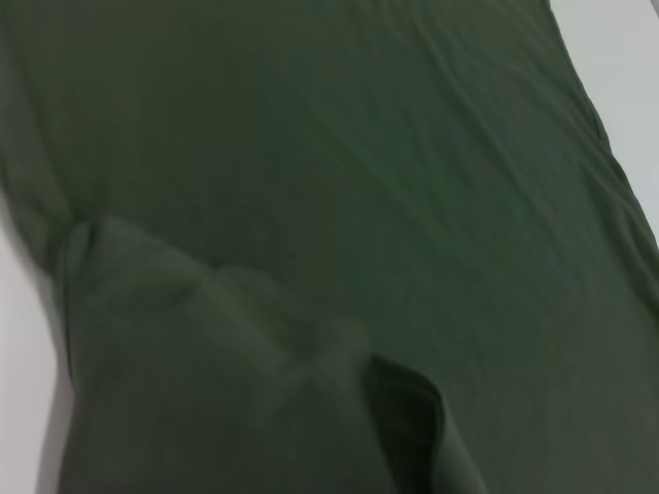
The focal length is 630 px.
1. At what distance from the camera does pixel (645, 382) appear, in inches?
Approx. 16.3 inches.
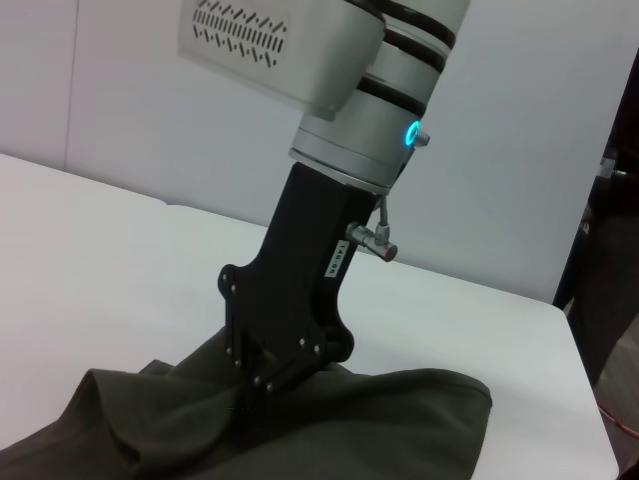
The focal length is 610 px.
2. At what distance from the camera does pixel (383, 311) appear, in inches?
Approx. 25.7 inches.
